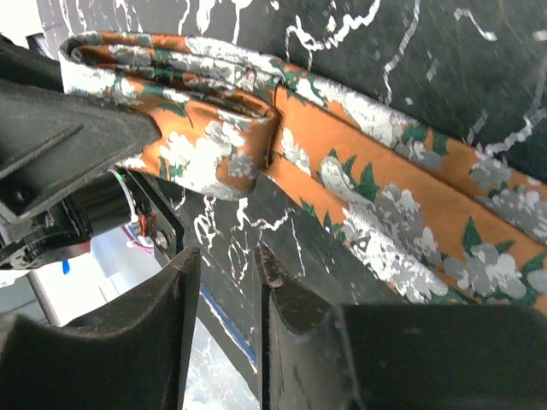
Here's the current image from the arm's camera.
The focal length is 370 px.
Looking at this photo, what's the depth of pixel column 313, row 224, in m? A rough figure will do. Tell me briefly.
The depth of pixel column 313, row 224 is 0.20 m.
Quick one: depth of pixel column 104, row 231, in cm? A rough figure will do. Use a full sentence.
Pixel column 104, row 231 lies at roughly 38 cm from the camera.
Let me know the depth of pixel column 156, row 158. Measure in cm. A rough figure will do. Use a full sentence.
Measured from the camera, pixel column 156, row 158 is 18 cm away.
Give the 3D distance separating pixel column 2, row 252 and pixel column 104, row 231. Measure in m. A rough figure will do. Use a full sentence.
In the real scene, pixel column 2, row 252 and pixel column 104, row 231 are separated by 0.10 m, point to point.
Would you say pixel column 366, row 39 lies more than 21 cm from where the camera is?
no
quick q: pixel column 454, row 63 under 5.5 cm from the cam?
no
